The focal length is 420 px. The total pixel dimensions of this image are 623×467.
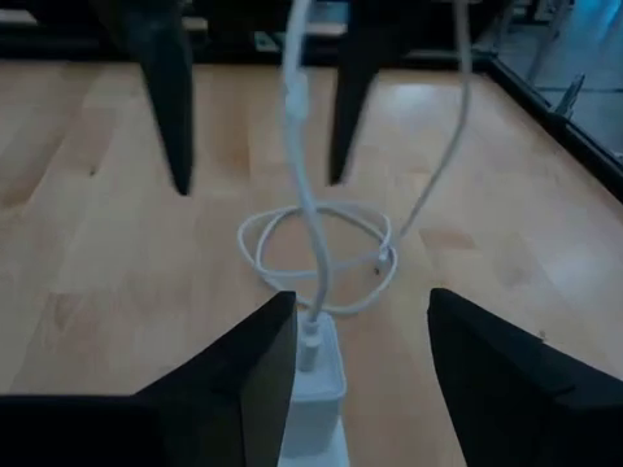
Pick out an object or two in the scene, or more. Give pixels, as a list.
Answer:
- USB [314,254]

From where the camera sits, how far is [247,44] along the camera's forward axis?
53.1 cm

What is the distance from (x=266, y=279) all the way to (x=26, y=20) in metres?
0.52

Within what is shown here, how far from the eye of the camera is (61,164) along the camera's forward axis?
360 millimetres

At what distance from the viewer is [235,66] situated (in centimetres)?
53.4

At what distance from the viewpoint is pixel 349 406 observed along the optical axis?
223mm

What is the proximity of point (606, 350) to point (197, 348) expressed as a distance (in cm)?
25.2

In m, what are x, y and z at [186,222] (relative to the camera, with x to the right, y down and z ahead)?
(-0.094, -0.008, 0.319)

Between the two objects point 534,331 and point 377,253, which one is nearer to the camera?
point 534,331

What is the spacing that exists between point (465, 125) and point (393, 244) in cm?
22.7

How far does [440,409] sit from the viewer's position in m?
0.22

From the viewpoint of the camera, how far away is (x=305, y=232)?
321 millimetres

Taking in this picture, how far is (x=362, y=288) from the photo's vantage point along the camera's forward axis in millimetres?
286

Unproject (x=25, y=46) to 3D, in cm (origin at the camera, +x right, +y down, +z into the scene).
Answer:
(-33.2, -21.7, 49.5)

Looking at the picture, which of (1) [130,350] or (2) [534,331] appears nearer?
(1) [130,350]

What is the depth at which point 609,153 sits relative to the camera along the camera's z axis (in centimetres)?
41.3

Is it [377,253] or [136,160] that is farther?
[136,160]

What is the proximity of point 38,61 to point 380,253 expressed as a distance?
1.535ft
